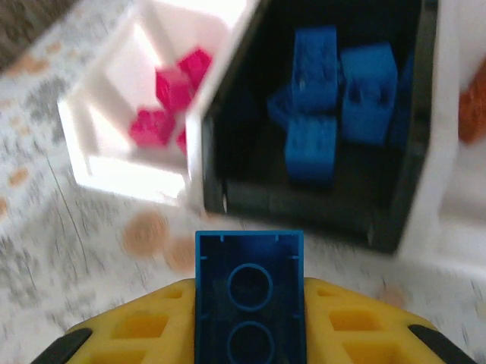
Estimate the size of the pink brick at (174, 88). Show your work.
Actual size ~ 4.2 cm
Opposite edges: (174, 67), (174, 112)
Size in pixels = 112 - 67 = 45 px
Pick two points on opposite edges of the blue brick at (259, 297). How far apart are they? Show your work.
Actual size ~ 3.0 cm
Opposite edges: (196, 297), (303, 297)
Size in pixels = 303 - 196 = 107 px
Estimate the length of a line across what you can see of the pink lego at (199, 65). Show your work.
Actual size ~ 2.8 cm
Opposite edges: (188, 74), (210, 57)
Size in pixels = sqrt((210 - 188)**2 + (74 - 57)**2) = 28 px
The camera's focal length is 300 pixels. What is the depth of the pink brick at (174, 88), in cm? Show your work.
Distance from the camera = focal length * actual size / size in pixels = 300 * 4.2 / 45 = 28.0 cm
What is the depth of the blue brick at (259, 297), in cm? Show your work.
Distance from the camera = focal length * actual size / size in pixels = 300 * 3.0 / 107 = 8.4 cm
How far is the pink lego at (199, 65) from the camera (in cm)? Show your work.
Distance from the camera = focal length * actual size / size in pixels = 300 * 2.8 / 28 = 30.0 cm
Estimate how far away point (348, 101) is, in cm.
20.3
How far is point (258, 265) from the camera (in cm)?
8.3
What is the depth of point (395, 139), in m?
0.184
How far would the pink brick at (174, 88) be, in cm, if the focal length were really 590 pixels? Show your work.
Distance from the camera = focal length * actual size / size in pixels = 590 * 4.2 / 45 = 55.1 cm
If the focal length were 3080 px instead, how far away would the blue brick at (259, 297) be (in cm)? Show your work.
Distance from the camera = focal length * actual size / size in pixels = 3080 * 3.0 / 107 = 86.4 cm
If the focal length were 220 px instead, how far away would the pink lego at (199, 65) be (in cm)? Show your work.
Distance from the camera = focal length * actual size / size in pixels = 220 * 2.8 / 28 = 22.0 cm
